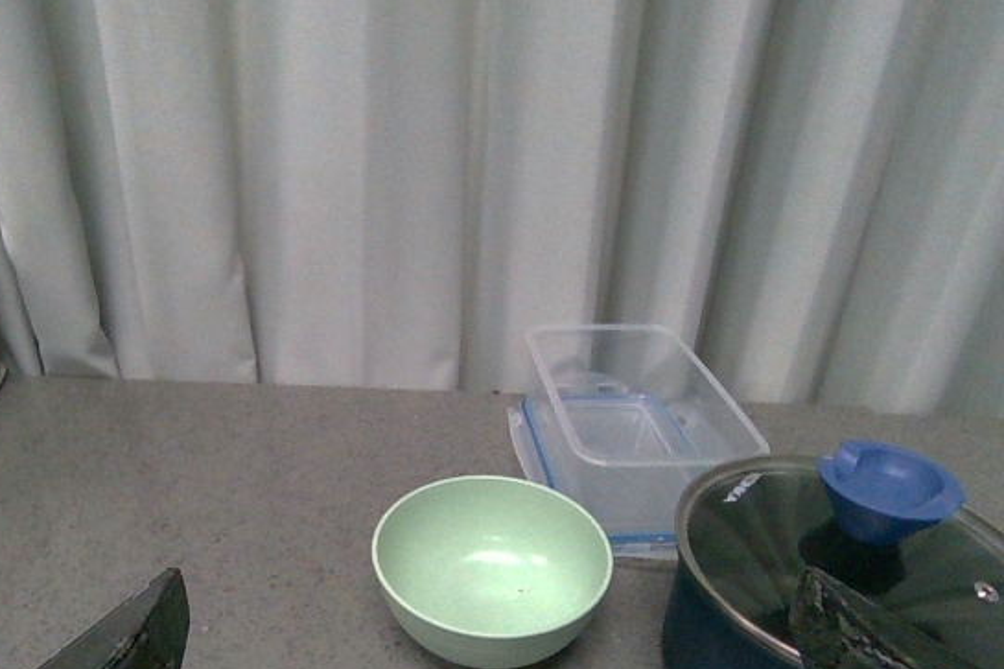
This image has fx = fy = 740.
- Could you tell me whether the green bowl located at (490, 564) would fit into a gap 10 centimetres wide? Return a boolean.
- False
